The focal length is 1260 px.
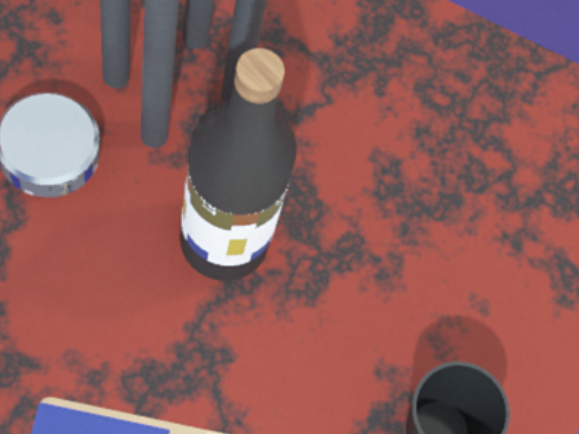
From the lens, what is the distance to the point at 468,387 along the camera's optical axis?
1.002 metres

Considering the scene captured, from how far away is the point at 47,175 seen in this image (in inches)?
40.79

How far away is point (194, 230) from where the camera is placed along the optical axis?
0.988 m

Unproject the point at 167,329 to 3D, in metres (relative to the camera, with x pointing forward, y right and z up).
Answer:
(1.036, -0.100, -0.092)

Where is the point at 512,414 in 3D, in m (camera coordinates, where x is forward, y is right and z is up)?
(1.046, 0.187, -0.165)

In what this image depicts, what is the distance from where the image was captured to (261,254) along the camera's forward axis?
3.395ft

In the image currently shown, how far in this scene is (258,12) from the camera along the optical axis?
38.35 inches

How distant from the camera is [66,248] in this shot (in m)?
1.052

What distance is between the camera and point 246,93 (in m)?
0.796

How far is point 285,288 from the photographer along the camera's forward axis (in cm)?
106.2

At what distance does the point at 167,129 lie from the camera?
1.078m
